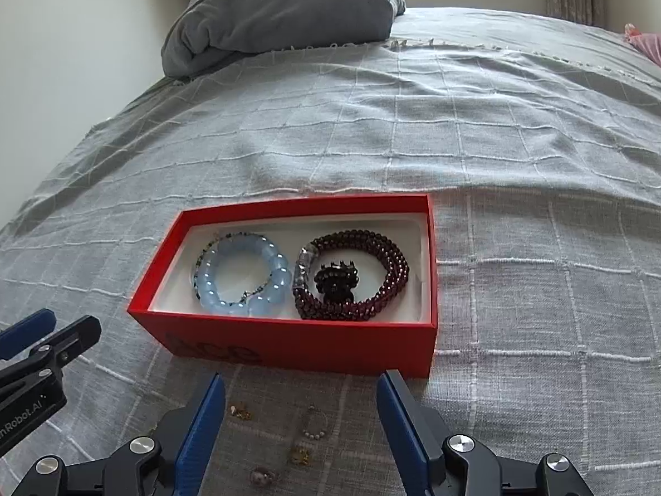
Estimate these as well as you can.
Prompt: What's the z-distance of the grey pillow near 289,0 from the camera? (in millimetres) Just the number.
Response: 549

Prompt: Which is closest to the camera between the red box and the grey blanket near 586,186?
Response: red box

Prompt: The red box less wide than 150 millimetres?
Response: yep

